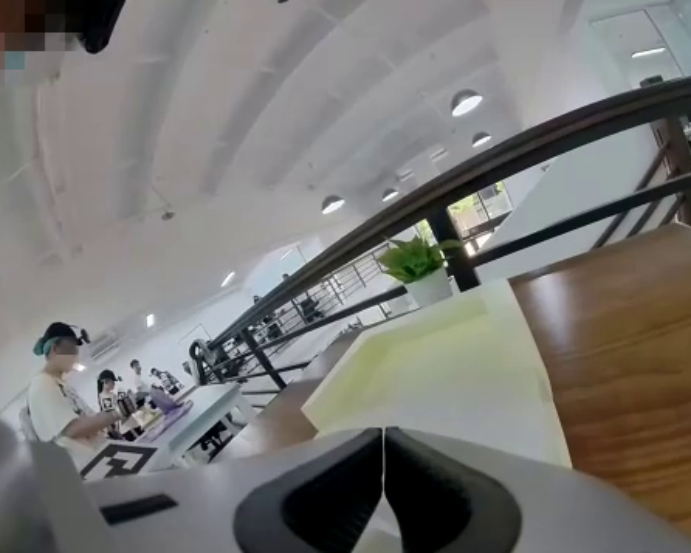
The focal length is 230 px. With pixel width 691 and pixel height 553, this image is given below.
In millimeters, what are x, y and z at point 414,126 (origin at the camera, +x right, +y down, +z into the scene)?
(1389, -3348, 4709)

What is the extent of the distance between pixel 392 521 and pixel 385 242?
632mm

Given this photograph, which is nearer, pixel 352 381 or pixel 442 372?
pixel 442 372

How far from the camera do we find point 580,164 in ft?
3.801

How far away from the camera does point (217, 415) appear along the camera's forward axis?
34.25 inches

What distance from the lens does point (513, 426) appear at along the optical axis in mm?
149

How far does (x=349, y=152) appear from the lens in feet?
16.683

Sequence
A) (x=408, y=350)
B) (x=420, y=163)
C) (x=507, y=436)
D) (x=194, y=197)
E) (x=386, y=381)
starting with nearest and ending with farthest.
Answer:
(x=507, y=436) < (x=386, y=381) < (x=408, y=350) < (x=194, y=197) < (x=420, y=163)

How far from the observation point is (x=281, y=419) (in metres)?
0.461

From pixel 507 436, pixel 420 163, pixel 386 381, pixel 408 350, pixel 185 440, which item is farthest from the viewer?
pixel 420 163

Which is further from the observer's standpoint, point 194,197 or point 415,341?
point 194,197

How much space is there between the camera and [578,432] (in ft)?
0.339

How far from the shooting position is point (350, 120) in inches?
163.80

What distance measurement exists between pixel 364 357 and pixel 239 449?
0.350 meters

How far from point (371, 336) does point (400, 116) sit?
542.9 cm

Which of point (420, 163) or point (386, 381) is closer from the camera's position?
point (386, 381)

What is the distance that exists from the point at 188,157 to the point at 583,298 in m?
4.531

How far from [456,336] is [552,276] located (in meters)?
0.233

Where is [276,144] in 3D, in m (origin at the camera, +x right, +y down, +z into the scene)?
(-1.270, -2.375, 4.082)

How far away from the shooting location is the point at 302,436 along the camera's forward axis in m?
0.357

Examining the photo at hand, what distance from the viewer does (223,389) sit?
3.422ft

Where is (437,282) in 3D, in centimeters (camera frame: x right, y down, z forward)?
(19.7, 1.0, 48.1)

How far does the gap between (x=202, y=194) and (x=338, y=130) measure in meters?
2.833
